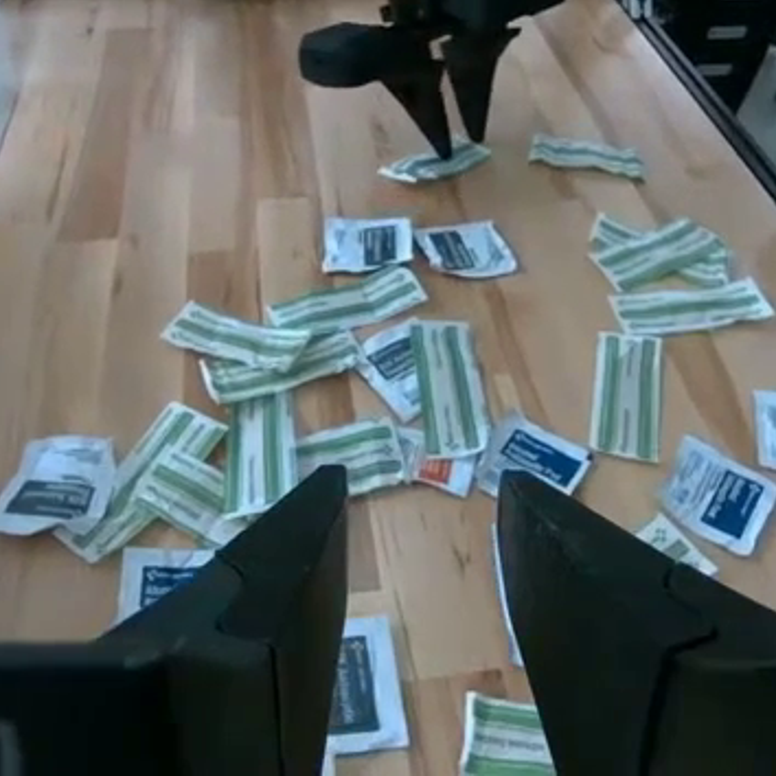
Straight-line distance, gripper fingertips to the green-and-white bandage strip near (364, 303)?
Approximately 0.311 m.
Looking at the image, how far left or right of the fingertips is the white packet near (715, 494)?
0.155 m to the right.
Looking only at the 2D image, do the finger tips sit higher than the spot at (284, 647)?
Yes.
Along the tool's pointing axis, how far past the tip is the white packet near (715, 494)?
Approximately 0.207 m.
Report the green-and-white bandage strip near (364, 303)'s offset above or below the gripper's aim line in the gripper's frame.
0.040 m down.
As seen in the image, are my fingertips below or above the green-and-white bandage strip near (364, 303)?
Below.
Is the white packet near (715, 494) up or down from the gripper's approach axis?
Down.
